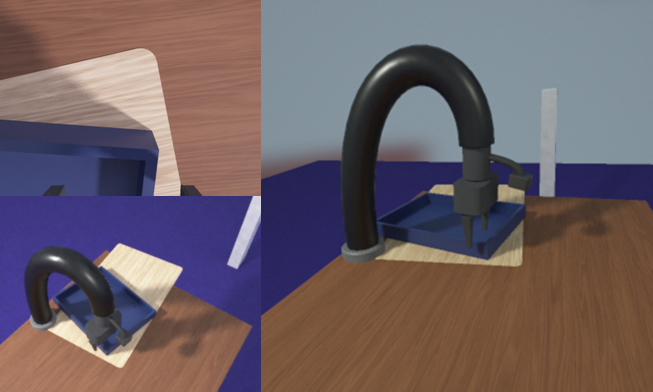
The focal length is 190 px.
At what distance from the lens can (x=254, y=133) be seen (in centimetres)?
15.8

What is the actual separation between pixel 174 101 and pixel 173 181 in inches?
2.77

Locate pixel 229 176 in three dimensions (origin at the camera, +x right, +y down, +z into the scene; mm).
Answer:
(86, 68, 166)

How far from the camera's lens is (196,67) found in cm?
14.7

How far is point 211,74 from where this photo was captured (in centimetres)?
14.8

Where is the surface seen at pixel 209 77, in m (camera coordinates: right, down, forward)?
(0.061, -0.016, 0.149)

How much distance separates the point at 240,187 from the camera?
168 mm

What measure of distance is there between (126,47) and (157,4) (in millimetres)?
38

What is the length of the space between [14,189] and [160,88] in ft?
0.480

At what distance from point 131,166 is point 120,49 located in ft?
0.310

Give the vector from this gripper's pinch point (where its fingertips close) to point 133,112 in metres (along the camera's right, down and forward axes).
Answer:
(0.008, -0.050, 0.024)

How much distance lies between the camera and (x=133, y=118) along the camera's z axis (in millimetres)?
152

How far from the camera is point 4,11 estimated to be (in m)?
0.136

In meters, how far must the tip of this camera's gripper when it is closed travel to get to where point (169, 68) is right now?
0.093

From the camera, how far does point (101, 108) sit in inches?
5.91

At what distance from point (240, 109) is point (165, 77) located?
0.219 feet

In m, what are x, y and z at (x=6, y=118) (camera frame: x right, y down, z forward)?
(-0.098, 0.016, 0.150)

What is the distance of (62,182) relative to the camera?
0.520 ft

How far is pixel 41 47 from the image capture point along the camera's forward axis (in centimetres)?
14.1
